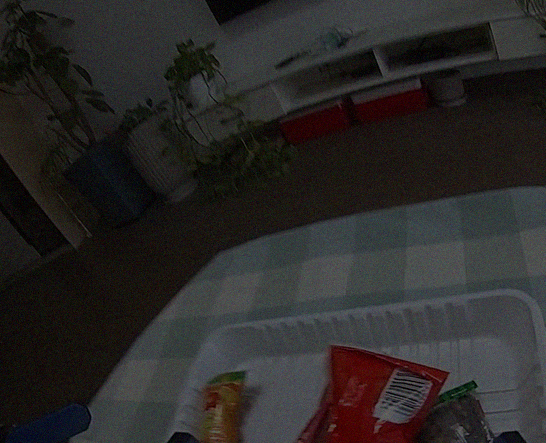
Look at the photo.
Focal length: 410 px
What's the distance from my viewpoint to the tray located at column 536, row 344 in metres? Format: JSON {"result_m": 0.20}
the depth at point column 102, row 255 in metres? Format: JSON {"result_m": 2.41}
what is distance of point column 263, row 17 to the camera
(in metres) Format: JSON {"result_m": 1.96}
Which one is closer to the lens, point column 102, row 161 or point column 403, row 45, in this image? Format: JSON {"result": "point column 403, row 45"}
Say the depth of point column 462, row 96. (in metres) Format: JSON {"result_m": 1.75}
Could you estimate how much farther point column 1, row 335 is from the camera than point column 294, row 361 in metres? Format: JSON {"result_m": 2.27}
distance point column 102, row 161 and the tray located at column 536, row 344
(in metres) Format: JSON {"result_m": 2.42}
